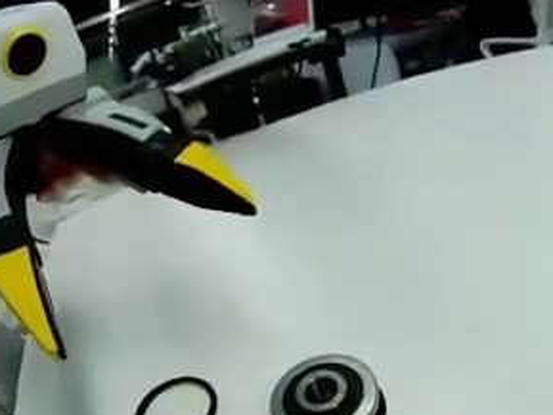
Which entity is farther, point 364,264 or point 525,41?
point 525,41

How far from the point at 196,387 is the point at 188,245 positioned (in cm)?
15.6

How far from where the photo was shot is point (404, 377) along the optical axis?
15.3 centimetres

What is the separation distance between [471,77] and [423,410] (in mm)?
631

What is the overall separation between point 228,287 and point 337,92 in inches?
23.88

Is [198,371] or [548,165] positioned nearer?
[198,371]

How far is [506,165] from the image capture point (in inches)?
11.67

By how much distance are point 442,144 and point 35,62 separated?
0.348m

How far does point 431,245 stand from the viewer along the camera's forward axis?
0.231 metres

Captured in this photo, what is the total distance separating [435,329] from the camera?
171 millimetres

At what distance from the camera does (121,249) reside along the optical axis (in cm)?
35.7

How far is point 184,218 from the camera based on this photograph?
14.84 inches

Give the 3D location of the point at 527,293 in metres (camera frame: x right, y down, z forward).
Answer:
(0.125, 0.042, 0.170)

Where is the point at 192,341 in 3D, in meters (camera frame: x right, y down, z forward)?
(-0.048, 0.074, 0.215)

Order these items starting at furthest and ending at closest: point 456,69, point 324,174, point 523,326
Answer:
1. point 456,69
2. point 324,174
3. point 523,326

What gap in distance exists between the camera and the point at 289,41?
62.3cm

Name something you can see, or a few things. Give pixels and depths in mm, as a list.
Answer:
- wheel (330, 404): 131 mm

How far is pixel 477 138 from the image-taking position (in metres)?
0.362
